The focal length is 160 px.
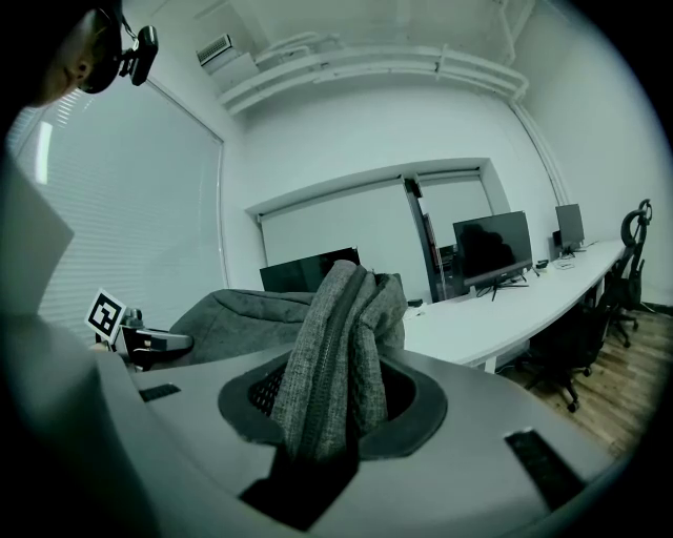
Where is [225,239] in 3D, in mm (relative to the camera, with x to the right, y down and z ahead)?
(-753, -184, 947)

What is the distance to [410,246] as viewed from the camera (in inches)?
44.51

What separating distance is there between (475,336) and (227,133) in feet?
6.935

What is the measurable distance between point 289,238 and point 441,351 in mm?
1226

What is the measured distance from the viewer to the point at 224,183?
0.976m

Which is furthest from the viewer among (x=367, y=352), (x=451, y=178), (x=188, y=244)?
(x=451, y=178)

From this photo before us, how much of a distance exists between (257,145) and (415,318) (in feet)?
6.197

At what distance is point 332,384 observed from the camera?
0.067 metres

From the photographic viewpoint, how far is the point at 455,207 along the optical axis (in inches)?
44.20

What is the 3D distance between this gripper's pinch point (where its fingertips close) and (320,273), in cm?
77.4

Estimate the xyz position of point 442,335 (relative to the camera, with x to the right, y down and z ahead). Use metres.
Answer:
(0.415, 0.274, 0.527)

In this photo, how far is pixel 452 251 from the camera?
1134 mm

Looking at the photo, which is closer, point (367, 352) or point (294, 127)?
point (367, 352)

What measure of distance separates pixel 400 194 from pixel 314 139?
2.754ft

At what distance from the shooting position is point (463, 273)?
2.398ft

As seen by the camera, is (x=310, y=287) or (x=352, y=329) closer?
(x=352, y=329)

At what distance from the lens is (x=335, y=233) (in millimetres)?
1215

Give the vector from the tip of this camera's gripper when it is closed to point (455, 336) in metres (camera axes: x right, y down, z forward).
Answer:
(0.455, 0.213, 0.379)

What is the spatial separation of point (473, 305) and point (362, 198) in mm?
1052

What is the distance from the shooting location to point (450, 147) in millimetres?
944

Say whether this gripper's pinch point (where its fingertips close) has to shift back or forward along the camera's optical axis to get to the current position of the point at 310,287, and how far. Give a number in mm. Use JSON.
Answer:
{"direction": "forward", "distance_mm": 780}

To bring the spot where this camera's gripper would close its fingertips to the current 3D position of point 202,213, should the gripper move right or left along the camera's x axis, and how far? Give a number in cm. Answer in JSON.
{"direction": "left", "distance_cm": 82.7}

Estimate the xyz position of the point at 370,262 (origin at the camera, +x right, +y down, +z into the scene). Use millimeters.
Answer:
(257, -29, 1172)

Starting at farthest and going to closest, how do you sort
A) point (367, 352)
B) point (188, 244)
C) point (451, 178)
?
1. point (451, 178)
2. point (188, 244)
3. point (367, 352)

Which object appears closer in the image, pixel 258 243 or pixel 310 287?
pixel 310 287

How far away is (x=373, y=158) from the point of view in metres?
1.033

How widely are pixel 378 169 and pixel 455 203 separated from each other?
742 millimetres
